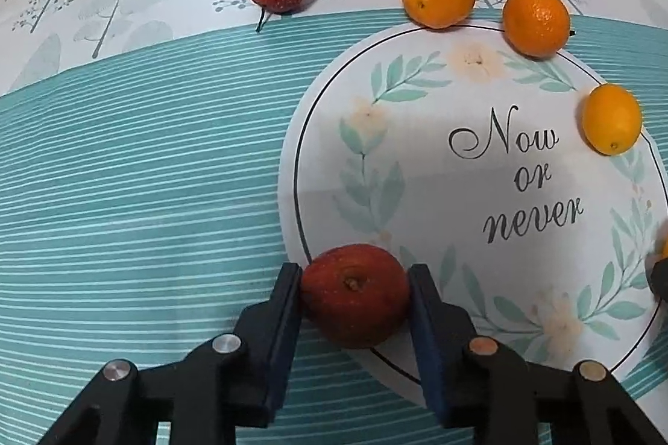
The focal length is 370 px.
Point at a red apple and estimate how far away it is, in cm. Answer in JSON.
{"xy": [356, 291], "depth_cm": 10.2}
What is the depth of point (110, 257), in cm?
13.0
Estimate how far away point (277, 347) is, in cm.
8.1
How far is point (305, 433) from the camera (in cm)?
10.4
